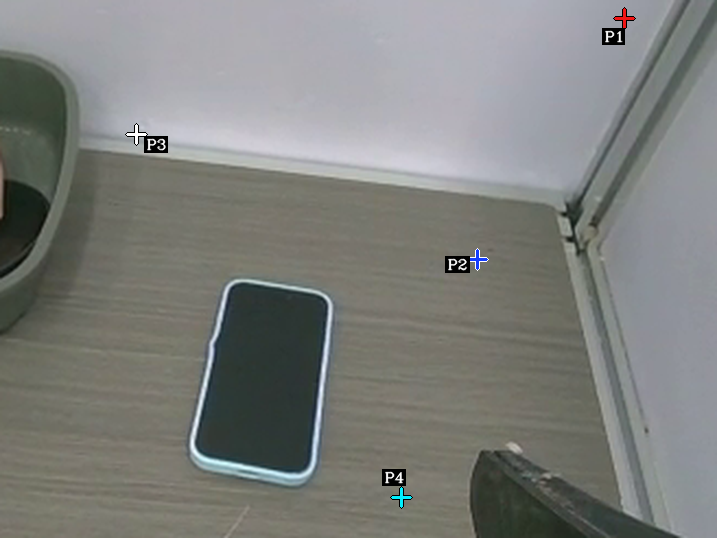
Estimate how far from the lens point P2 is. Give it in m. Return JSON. {"result_m": 0.667}
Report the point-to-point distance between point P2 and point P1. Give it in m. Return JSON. {"result_m": 0.196}
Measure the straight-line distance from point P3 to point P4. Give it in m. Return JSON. {"result_m": 0.382}
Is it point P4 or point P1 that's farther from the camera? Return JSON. {"result": "point P1"}
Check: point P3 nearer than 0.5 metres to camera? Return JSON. {"result": false}
